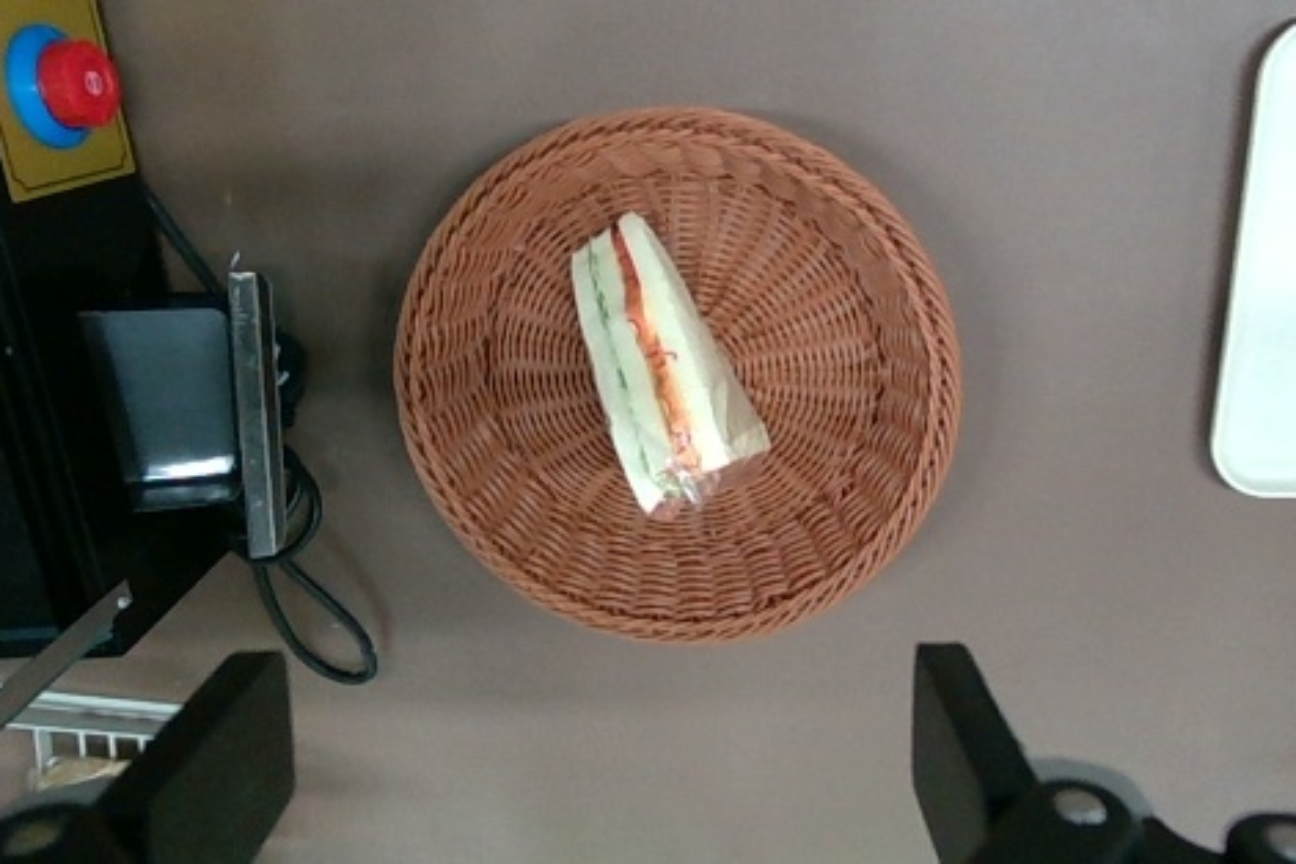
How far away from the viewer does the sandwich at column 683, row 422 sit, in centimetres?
Approx. 49.2 centimetres.
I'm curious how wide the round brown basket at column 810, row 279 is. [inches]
Approx. 11.4 inches.
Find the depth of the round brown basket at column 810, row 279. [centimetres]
Approx. 57.4 centimetres.
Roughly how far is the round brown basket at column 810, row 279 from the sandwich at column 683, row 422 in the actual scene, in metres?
Approx. 0.124 metres.
